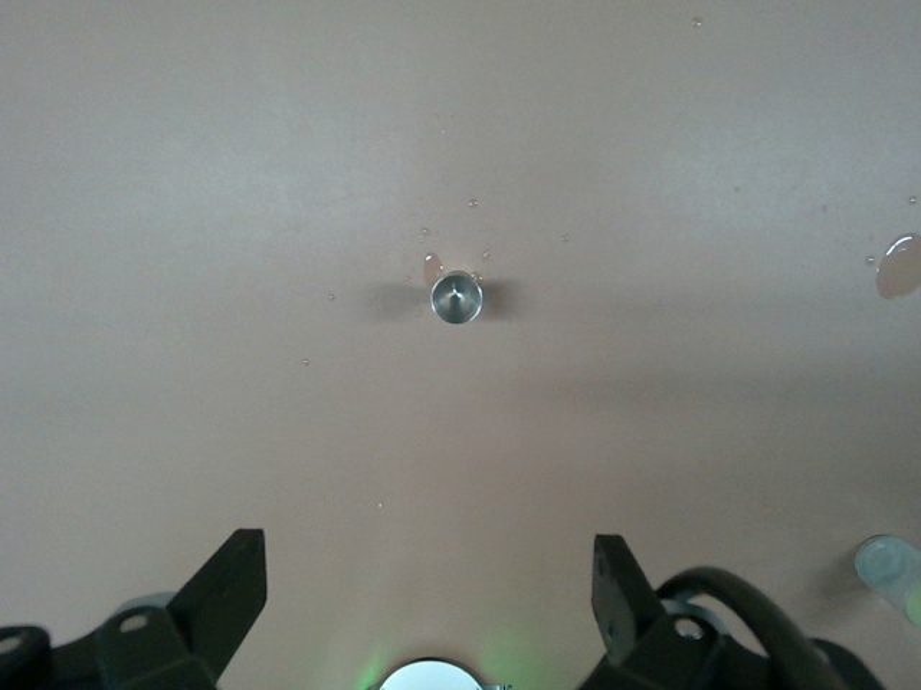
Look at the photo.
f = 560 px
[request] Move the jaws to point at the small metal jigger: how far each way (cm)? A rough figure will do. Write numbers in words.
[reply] right zero centimetres, up eight centimetres
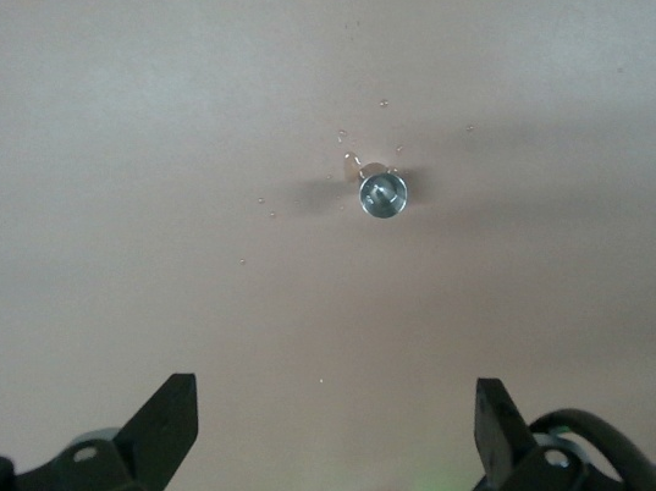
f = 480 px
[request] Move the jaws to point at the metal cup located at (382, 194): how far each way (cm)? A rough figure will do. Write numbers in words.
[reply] right three centimetres, up six centimetres
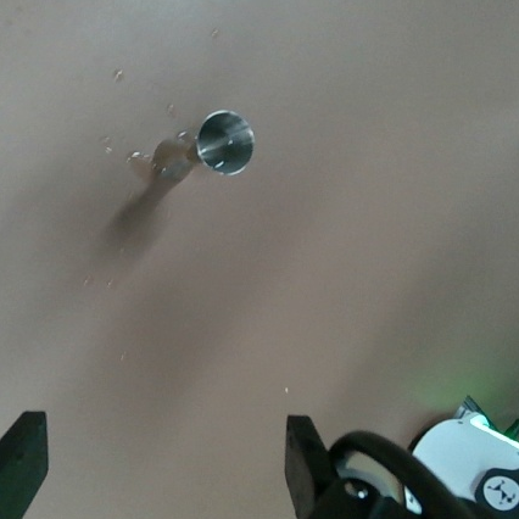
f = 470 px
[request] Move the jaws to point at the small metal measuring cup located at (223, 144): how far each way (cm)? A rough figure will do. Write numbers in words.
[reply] right three centimetres, up fourteen centimetres
